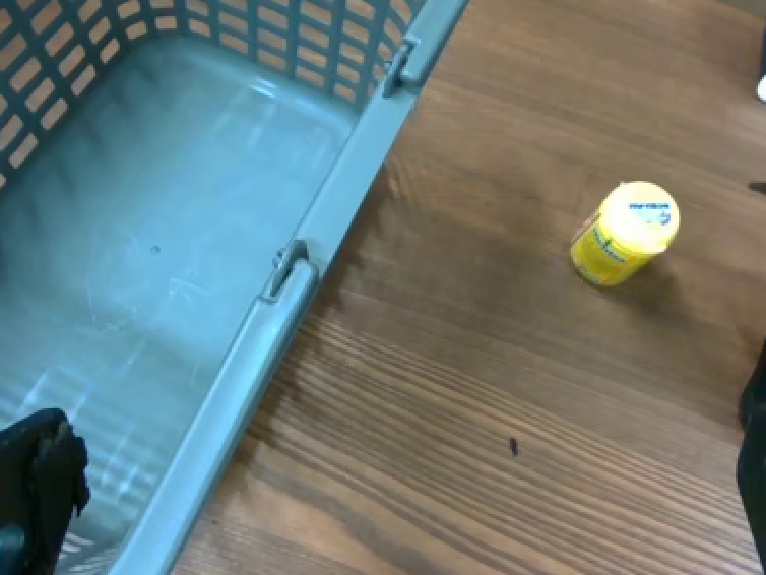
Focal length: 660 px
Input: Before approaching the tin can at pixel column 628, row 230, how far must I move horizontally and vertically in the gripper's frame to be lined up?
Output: 6.2 inches right and 6.0 inches down
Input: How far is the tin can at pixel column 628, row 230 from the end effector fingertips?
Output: Roughly 16.4 inches
